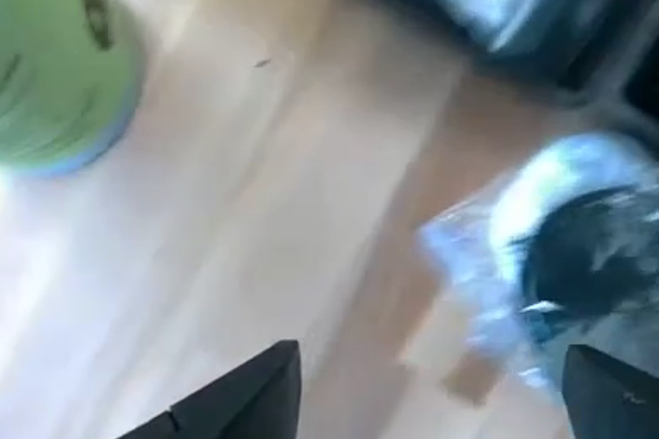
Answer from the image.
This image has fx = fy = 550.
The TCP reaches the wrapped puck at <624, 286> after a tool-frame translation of 87 millimetres to the right, 21 millimetres down and 110 millimetres forward.
